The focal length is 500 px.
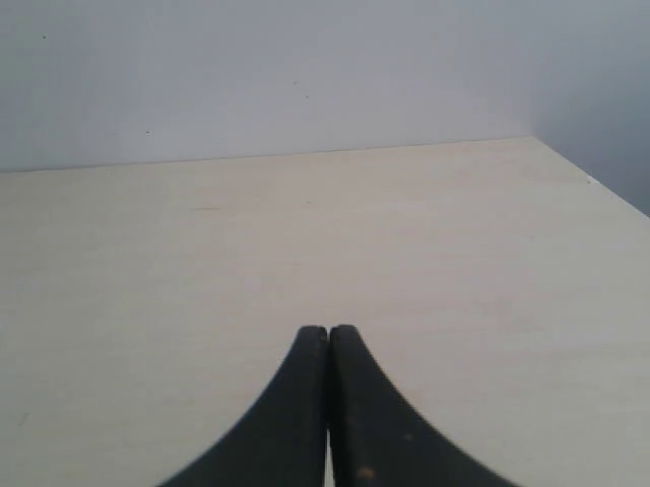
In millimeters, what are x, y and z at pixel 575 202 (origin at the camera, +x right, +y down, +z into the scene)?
(282, -24, 566)

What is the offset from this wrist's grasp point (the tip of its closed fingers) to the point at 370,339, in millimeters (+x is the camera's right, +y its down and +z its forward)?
(33, 53, 255)

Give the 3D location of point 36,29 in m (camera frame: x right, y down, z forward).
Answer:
(-0.324, -0.219, 0.569)

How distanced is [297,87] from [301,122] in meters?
0.046

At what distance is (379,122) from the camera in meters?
0.672

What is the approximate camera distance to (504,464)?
28.9cm

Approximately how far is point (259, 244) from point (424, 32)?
0.333 meters

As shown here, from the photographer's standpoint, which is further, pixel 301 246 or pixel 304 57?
pixel 304 57

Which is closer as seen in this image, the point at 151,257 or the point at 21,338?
the point at 21,338

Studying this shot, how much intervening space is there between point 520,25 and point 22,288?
610 mm

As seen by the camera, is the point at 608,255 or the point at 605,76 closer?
the point at 608,255

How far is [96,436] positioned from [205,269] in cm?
17.7

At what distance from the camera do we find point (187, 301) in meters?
0.421

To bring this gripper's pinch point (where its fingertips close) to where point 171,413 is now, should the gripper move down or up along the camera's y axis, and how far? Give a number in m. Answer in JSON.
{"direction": "down", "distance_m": 0.089}

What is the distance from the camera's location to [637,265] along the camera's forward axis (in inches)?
18.05

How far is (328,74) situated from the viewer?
2.053 feet

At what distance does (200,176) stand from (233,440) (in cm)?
58.7

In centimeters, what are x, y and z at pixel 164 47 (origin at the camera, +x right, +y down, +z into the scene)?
(-18.6, -20.6, 58.8)

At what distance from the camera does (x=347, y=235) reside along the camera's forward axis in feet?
1.655

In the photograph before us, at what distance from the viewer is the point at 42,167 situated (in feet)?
2.154

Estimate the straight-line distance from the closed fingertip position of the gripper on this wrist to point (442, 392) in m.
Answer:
0.240

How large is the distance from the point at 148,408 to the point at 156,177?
0.365 metres

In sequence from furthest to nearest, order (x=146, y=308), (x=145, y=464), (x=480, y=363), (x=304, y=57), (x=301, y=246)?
(x=304, y=57)
(x=301, y=246)
(x=146, y=308)
(x=480, y=363)
(x=145, y=464)

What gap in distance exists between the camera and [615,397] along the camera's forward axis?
330 millimetres

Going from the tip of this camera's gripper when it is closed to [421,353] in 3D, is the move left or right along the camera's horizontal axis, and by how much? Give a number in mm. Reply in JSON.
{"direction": "right", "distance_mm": 70}

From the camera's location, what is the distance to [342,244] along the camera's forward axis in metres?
0.492

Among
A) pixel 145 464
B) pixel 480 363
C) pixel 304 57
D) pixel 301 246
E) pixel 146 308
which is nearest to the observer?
pixel 145 464
